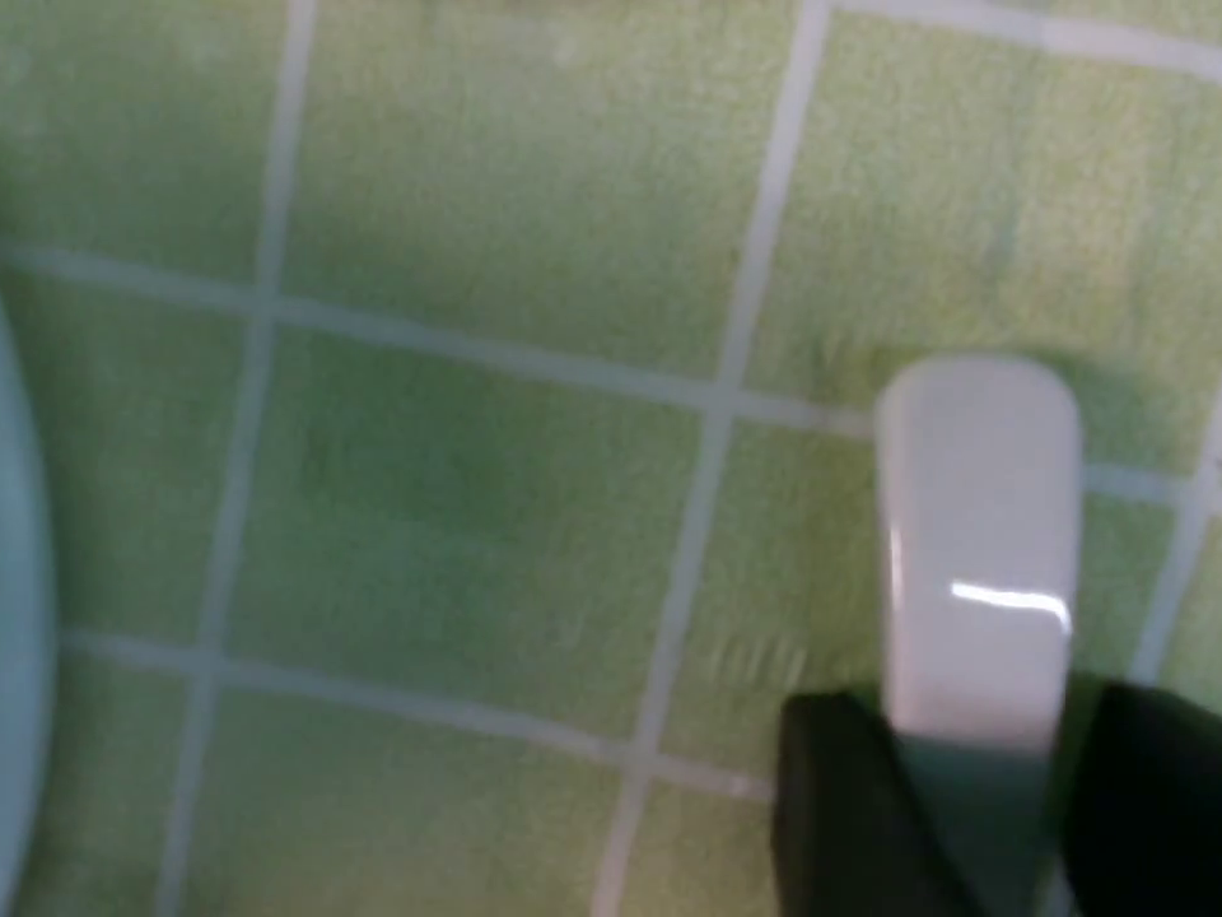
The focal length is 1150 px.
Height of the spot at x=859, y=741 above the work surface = 17 millimetres
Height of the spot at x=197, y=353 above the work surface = 0 millimetres
